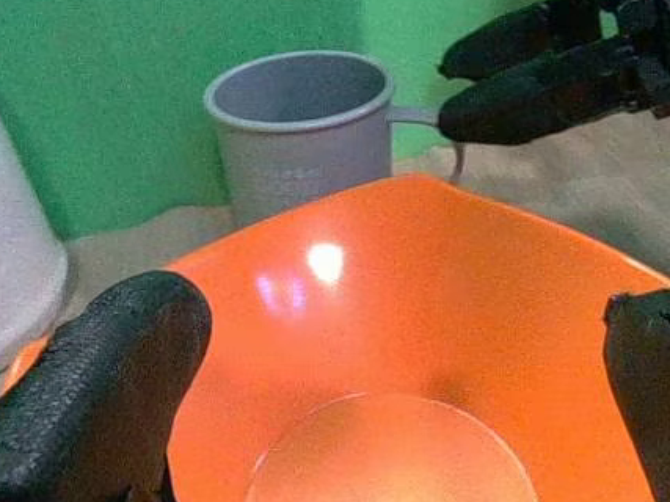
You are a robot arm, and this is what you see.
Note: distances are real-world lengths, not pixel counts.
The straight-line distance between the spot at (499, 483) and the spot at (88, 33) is 26.1 cm.
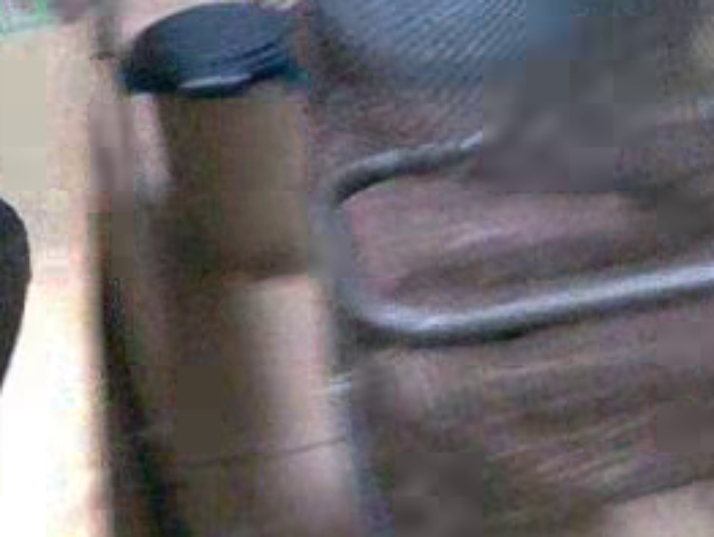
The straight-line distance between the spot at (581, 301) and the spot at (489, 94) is 14.3 cm.
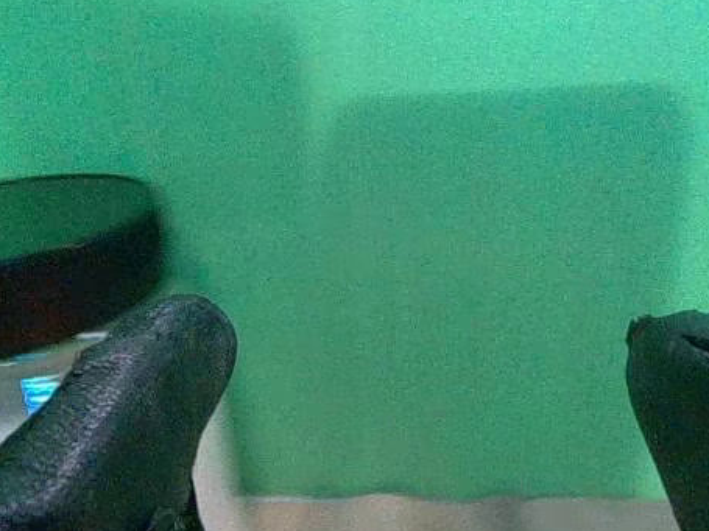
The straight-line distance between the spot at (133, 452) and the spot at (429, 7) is 17.8 cm.
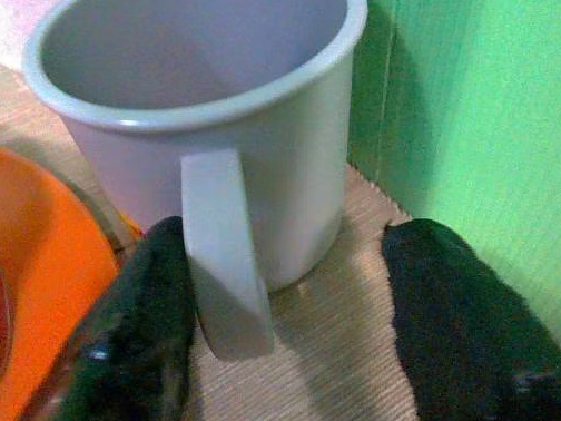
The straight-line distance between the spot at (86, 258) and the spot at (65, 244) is 1.2 cm.
